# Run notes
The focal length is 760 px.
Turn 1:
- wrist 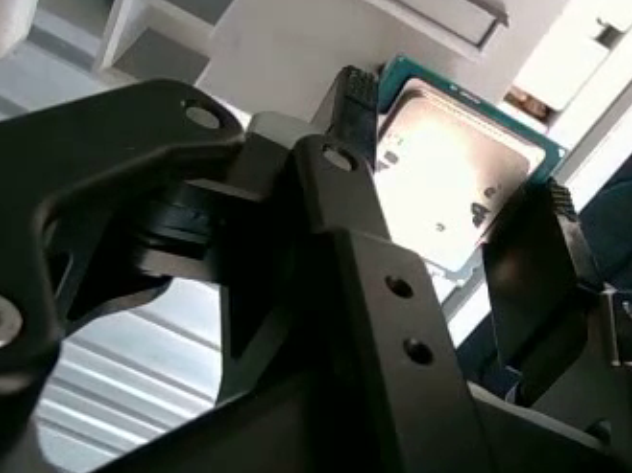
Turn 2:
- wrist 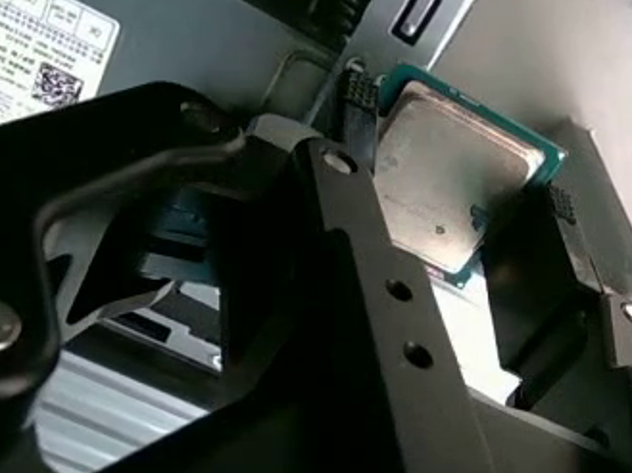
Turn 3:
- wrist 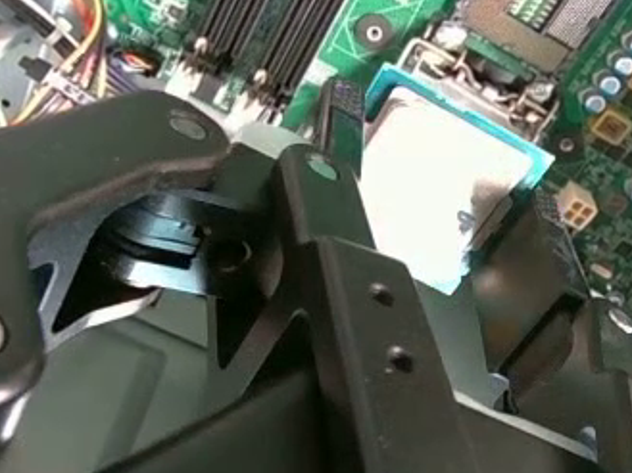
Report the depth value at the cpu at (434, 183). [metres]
0.15 m
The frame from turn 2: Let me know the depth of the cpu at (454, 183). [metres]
0.15 m
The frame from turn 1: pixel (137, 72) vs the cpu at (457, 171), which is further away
pixel (137, 72)
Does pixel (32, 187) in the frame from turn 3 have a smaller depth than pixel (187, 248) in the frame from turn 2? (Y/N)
Y
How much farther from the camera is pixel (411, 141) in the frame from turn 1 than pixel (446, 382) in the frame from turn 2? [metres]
0.06 m
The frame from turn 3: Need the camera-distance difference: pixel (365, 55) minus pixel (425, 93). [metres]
0.10 m
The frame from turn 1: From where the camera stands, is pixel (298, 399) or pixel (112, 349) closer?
pixel (298, 399)
